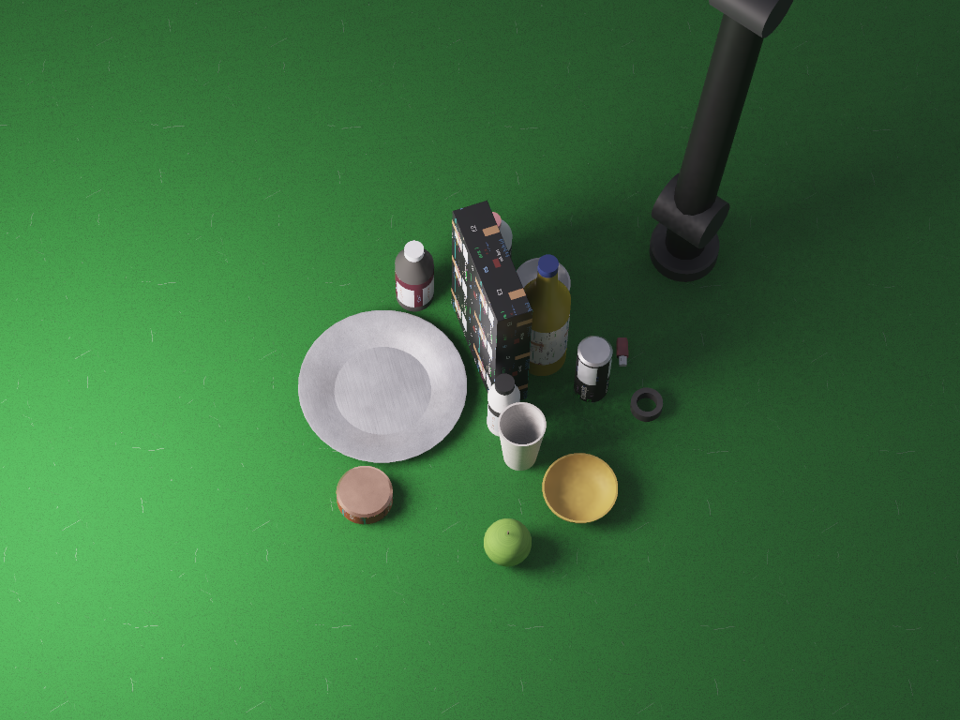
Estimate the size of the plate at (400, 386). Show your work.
True size: about 25.8 cm
Edge pixels: (298, 386), (466, 386)
Size in pixels = 466 - 298 = 168 px
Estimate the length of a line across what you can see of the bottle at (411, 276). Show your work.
True size: about 5.8 cm
Edge pixels: (396, 276), (433, 276)
Size in pixels = 433 - 396 = 37 px
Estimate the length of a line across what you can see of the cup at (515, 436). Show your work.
True size: about 6.6 cm
Edge pixels: (500, 436), (543, 436)
Size in pixels = 543 - 500 = 43 px
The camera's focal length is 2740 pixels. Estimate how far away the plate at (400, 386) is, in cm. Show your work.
Depth = focal length * true size / size in pixels = 2740 * 25.8 / 168 = 420.8 cm
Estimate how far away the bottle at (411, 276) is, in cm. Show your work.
Depth = focal length * true size / size in pixels = 2740 * 5.8 / 37 = 429.5 cm
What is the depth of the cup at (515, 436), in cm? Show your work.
Depth = focal length * true size / size in pixels = 2740 * 6.6 / 43 = 420.6 cm
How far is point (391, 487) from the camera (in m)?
4.133
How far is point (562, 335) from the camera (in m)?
4.153
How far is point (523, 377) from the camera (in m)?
4.162
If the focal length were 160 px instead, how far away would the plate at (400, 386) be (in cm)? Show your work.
Depth = focal length * true size / size in pixels = 160 * 25.8 / 168 = 24.6 cm
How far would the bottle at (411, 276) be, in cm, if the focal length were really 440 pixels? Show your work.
Depth = focal length * true size / size in pixels = 440 * 5.8 / 37 = 69.0 cm
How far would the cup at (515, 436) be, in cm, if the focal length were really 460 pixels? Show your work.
Depth = focal length * true size / size in pixels = 460 * 6.6 / 43 = 70.6 cm
